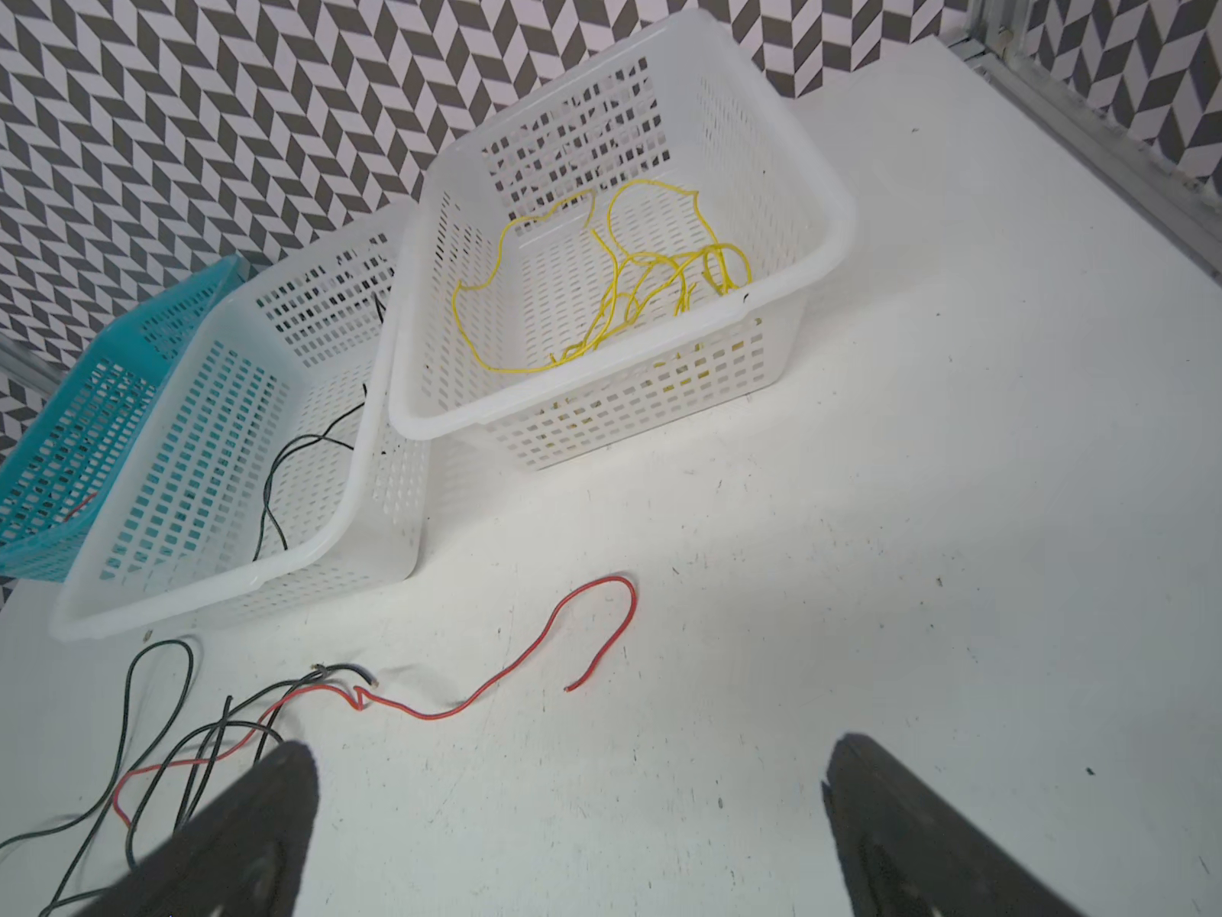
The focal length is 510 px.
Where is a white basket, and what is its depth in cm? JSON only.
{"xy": [667, 109], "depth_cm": 44.5}
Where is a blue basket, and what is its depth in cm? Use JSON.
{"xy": [86, 434], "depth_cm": 64.2}
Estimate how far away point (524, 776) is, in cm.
27.5
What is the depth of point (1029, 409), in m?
0.257
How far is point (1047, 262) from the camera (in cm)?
30.2
